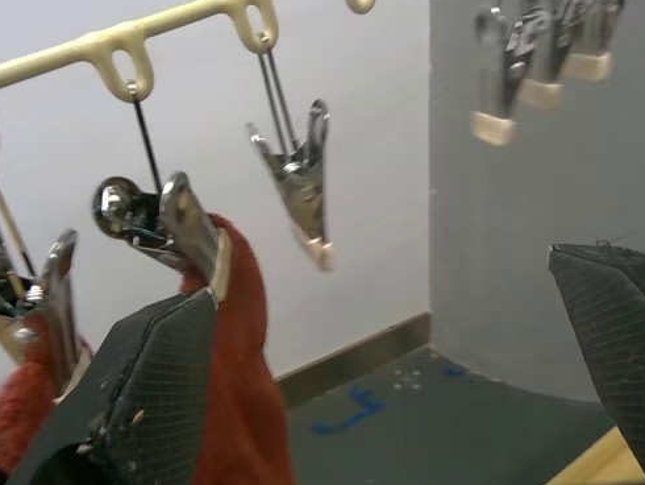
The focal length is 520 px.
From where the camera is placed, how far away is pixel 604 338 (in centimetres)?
8.4

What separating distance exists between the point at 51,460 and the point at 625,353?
8.0 cm

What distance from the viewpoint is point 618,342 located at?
80mm

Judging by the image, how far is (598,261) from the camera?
8.6 centimetres

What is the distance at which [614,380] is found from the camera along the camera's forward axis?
3.23 inches

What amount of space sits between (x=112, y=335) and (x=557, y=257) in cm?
8.4

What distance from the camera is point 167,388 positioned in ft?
0.26

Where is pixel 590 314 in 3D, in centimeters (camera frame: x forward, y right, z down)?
(8.9, 4.7, 1.3)

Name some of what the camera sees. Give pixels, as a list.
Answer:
- red socks [240, 378]

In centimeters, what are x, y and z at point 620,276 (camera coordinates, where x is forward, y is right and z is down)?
(7.9, 4.7, 0.5)

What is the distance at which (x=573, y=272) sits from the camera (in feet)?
0.32

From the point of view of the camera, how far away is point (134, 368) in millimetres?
73

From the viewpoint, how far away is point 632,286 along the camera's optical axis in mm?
76
